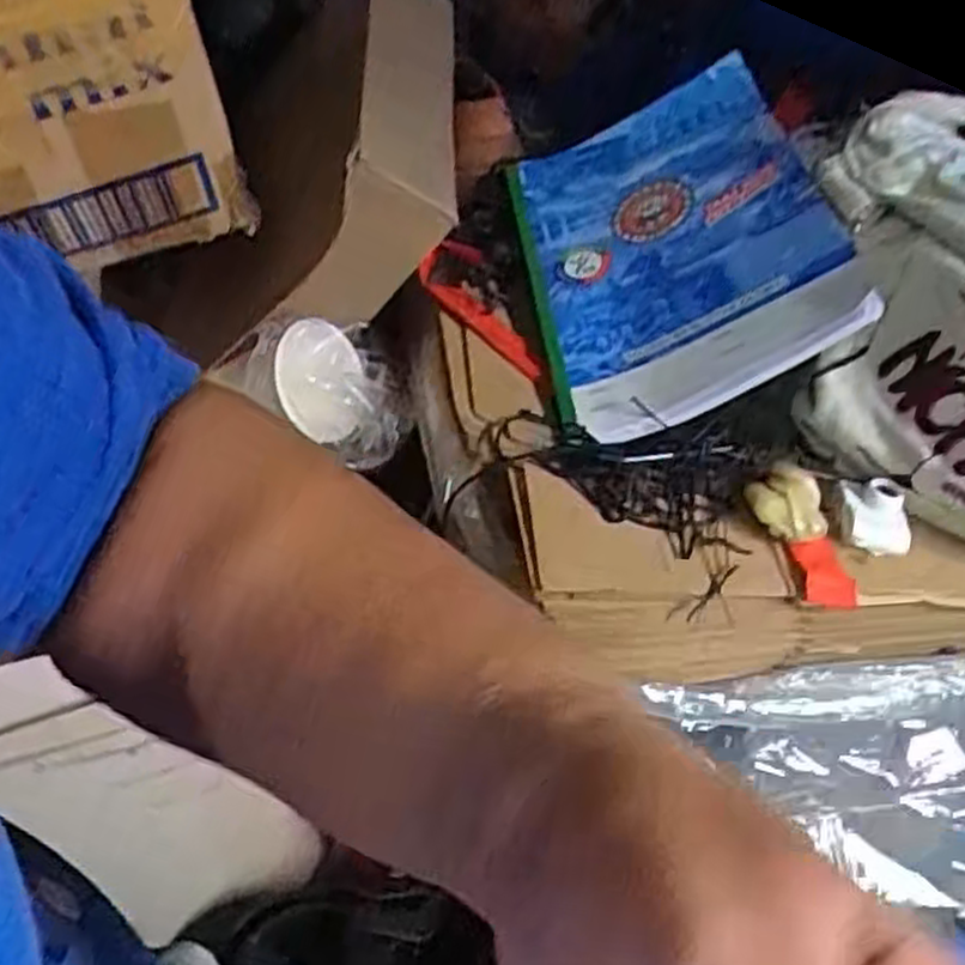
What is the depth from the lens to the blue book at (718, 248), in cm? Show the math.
Edge pixels: (555, 398), (854, 242)
Real size across the view ≈ 19.1 cm
Size in the image = √((854 − 555)² + (398 − 242)²) = 337 px
Focal length ≈ 960 px
Distance = focal length × real size ÷ size in the image = 960 × 19.1 ÷ 337 = 54.4 cm
